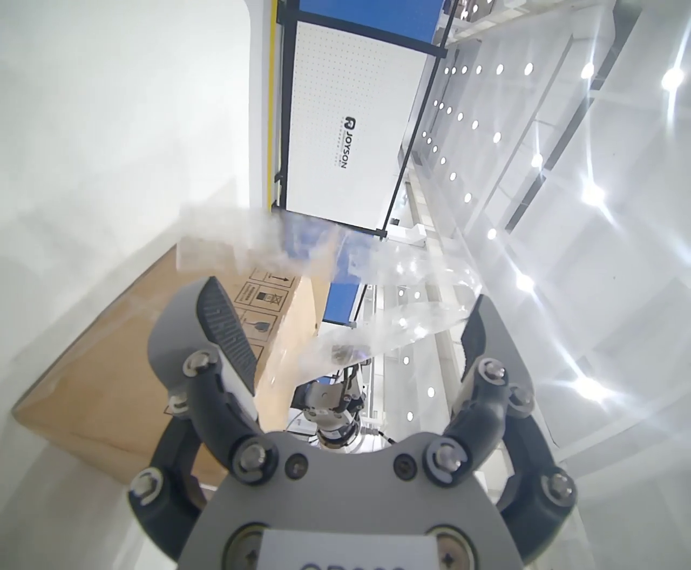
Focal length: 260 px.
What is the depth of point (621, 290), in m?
3.15
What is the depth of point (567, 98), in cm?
396.2
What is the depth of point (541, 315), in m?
4.10
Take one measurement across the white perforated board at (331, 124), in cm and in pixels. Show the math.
Real span: about 93.3 cm
Endpoints: (291, 115), (401, 141)
Span in pixels = sqrt((401 - 291)^2 + (141 - 115)^2) = 113 px
